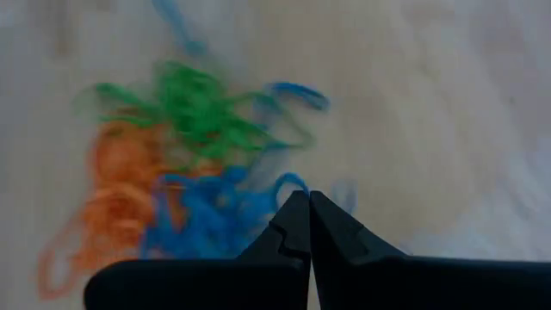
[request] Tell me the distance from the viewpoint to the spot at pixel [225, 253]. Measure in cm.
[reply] 20.3
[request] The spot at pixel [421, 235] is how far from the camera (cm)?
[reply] 20.6
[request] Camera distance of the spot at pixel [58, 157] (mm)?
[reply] 237
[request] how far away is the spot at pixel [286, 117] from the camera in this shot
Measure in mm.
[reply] 234
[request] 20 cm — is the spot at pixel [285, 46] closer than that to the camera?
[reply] no
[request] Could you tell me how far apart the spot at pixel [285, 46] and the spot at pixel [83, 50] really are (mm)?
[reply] 190
